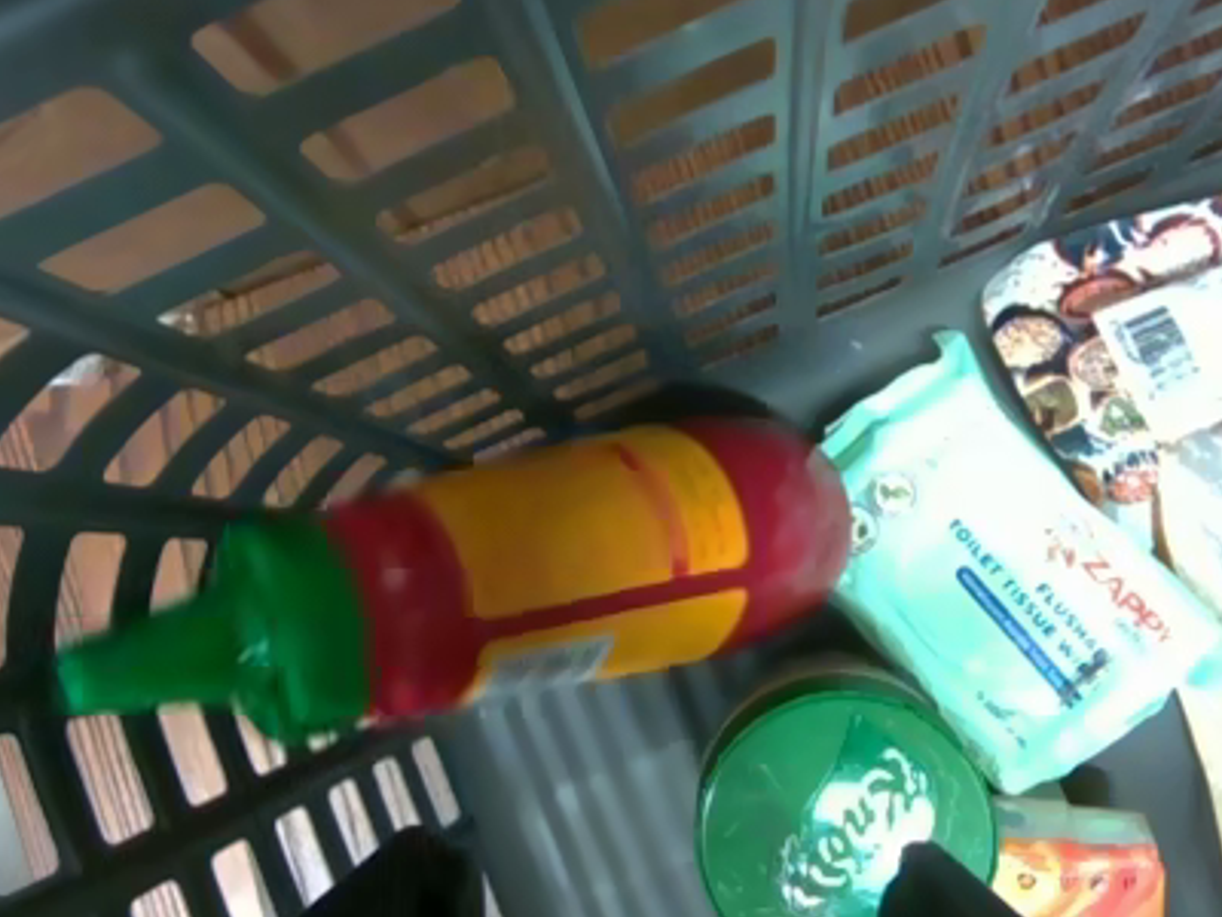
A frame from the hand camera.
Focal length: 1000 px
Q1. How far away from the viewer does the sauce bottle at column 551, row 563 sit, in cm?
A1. 19 centimetres

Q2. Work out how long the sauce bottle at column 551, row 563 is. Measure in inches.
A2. 7 inches

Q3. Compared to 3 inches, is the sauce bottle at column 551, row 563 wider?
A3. nope

